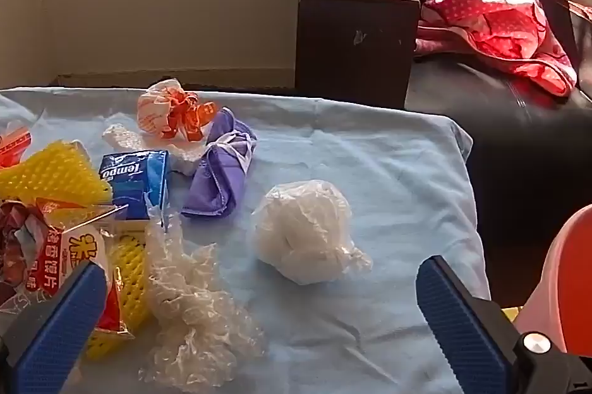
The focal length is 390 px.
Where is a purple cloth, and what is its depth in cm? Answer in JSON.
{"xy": [219, 180], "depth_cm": 26.9}
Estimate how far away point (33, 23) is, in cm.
117.8
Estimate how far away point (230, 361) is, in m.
0.162
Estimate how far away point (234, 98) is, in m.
0.369
